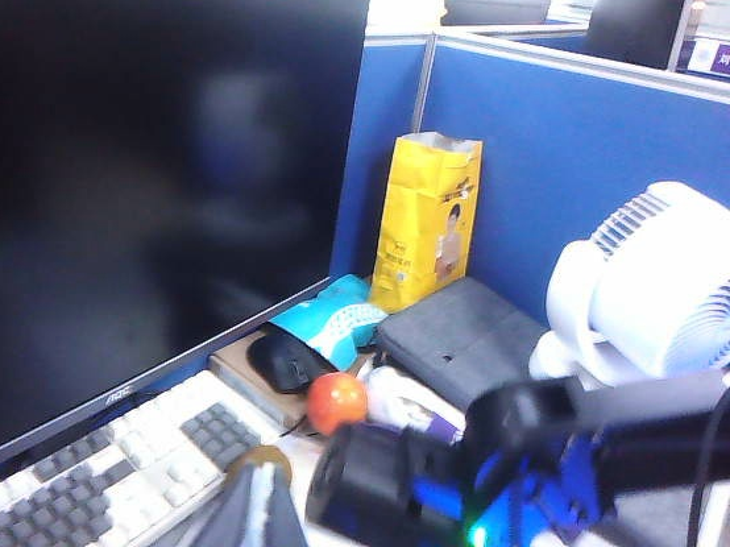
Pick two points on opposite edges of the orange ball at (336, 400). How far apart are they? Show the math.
True span ≈ 7.5 cm
Edge pixels: (307, 413), (364, 388)
Span in pixels = sqrt((364 - 307)^2 + (413 - 388)^2) = 62 px
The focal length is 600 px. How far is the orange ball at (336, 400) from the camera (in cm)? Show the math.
Distance from the camera = focal length * true span / span in pixels = 600 * 7.5 / 62 = 72.6 cm
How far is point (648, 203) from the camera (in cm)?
68.8
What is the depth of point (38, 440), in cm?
47.8
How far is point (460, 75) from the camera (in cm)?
96.7
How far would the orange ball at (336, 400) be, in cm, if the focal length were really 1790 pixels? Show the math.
Distance from the camera = focal length * true span / span in pixels = 1790 * 7.5 / 62 = 216.5 cm
